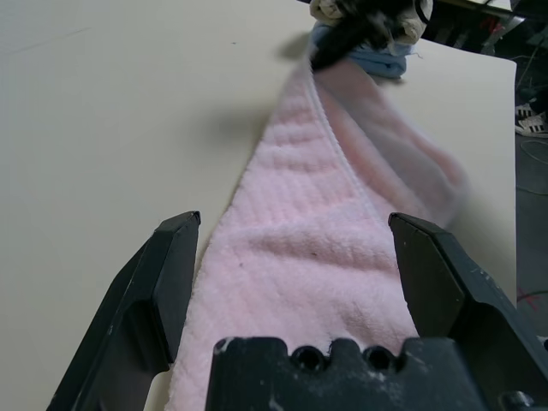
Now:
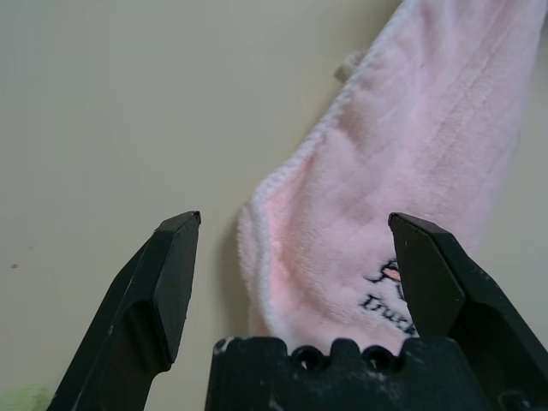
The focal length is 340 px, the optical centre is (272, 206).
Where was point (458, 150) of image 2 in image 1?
[242, 253]
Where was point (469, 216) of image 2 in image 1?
[250, 312]
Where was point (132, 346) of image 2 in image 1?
on the gripper
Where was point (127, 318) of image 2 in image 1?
on the gripper
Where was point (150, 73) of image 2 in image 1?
out of view
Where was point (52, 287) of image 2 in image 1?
out of view
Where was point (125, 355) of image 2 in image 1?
on the gripper
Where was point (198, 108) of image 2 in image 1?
out of view
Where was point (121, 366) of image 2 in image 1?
on the gripper
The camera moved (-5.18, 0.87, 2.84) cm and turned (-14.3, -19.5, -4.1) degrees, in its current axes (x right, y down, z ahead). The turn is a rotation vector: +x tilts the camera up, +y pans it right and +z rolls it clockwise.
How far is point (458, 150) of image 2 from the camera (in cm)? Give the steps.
Match in image 1: (242, 253)
Lens distortion: small
Without the rotation = (242, 253) rotated by (14.3, 19.5, 4.1) degrees = (360, 169)
Disparity in x = 360 - 458 = -98 px
Pixels from centre = 360 - 272 = 88 px
Depth = (focal length · move right - pixels from centre · move ahead) / disparity = (340 · (-5.18) - 88 · 2.84) / (-98) = (-1761.2 - 249.92) / (-98) = -2011.12 / (-98) = 20.5 cm
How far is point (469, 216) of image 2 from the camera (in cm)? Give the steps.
Match in image 1: (250, 312)
Lens distortion: small
Without the rotation = (250, 312) rotated by (14.3, 19.5, 4.1) degrees = (362, 228)
Disparity in x = 362 - 469 = -107 px
Pixels from centre = 362 - 272 = 90 px
Depth = (focal length · move right - pixels from centre · move ahead) / disparity = (340 · (-5.18) - 90 · 2.84) / (-107) = (-1761.2 - 255.6) / (-107) = -2016.8 / (-107) = 18.8 cm
